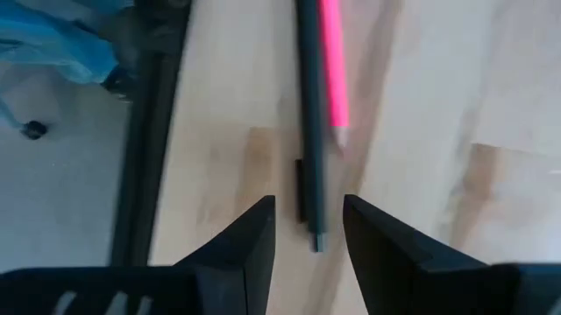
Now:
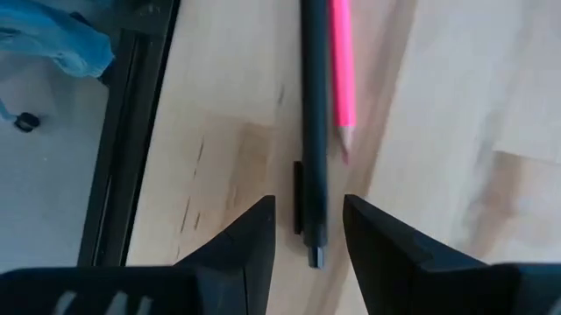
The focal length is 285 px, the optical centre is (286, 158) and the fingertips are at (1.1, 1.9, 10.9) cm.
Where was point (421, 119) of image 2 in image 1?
[406, 118]
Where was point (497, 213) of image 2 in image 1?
[475, 198]
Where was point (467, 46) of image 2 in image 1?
[446, 48]
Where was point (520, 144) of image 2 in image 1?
[493, 137]
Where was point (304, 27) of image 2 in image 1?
[299, 38]
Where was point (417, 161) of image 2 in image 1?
[404, 156]
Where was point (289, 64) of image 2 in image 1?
[287, 71]
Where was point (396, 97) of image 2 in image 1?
[383, 98]
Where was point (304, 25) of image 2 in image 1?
[299, 36]
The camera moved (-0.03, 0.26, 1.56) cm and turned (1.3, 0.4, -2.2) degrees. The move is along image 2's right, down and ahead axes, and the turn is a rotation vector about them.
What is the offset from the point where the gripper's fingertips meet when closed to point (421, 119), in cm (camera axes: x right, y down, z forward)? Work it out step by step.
Same point in image 1: (406, 118)
Lens distortion: small
With the camera's turn undone = (406, 118) rotated by (-1.3, -0.4, 2.2) degrees = (405, 129)
Disparity in x = 405 - 421 = -16 px
Pixels from centre = 405 - 286 = 119 px
Depth = (focal length * move right - pixels from centre * move ahead) / disparity = (285 * (-0.03) - 119 * 1.56) / (-16) = (-8.55 - 185.64) / (-16) = -194.19 / (-16) = 12.1 cm
Right of the camera = (x - centre x) * depth / focal length = (421 - 286) * 12.1 / 285 = 5.7 cm
Down from the camera = (y - centre y) * depth / focal length = (119 - 158) * 12.1 / 285 = -1.7 cm
From the fingertips = (right, down, depth) - fingertips = (5.7, -1.7, 12.1) - (1.1, 1.9, 10.9) = (4.6, -3.6, 1.2) cm
Between the fingers? no
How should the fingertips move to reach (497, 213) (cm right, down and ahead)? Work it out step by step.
Same point in image 1: (475, 198)
Lens distortion: small
With the camera's turn undone = (475, 198) rotated by (-1.3, -0.4, 2.2) degrees = (471, 212)
Disparity in x = 471 - 497 = -26 px
Pixels from centre = 471 - 286 = 185 px
Depth = (focal length * move right - pixels from centre * move ahead) / disparity = (285 * (-0.03) - 185 * 1.56) / (-26) = (-8.55 - 288.6) / (-26) = -297.15 / (-26) = 11.4 cm
Right of the camera = (x - centre x) * depth / focal length = (497 - 286) * 11.4 / 285 = 8.4 cm
Down from the camera = (y - centre y) * depth / focal length = (213 - 158) * 11.4 / 285 = 2.2 cm
From the fingertips = (right, down, depth) - fingertips = (8.4, 2.2, 11.4) - (1.1, 1.9, 10.9) = (7.3, 0.3, 0.5) cm
Between the fingers? no
